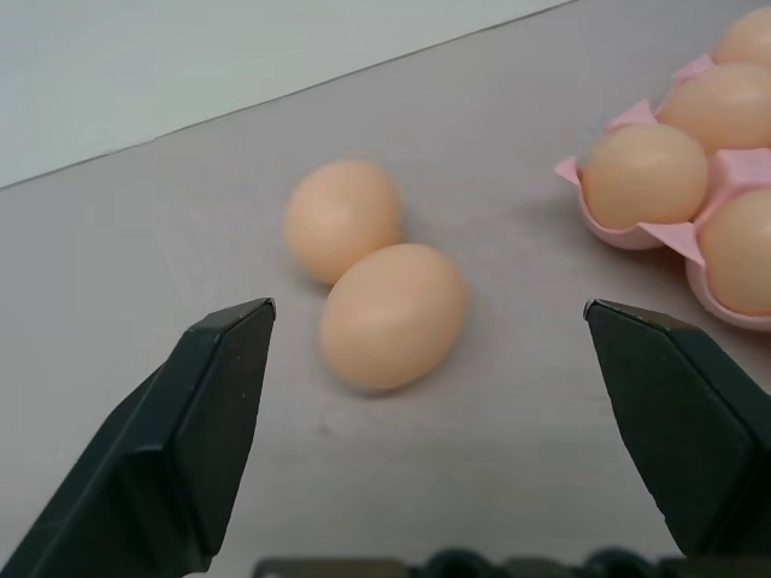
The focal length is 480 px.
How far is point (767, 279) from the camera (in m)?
0.128
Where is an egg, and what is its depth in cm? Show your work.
Position in the image: (394, 312)
Edge pixels: (336, 373), (450, 260)
Size in the image = sqrt((450 - 336)**2 + (373 - 260)**2) = 161 px
True size ~ 4.8 cm
Depth = focal length * true size / size in the image = 480 * 4.8 / 161 = 14.3 cm
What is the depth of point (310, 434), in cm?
13.9
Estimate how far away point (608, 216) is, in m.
0.156
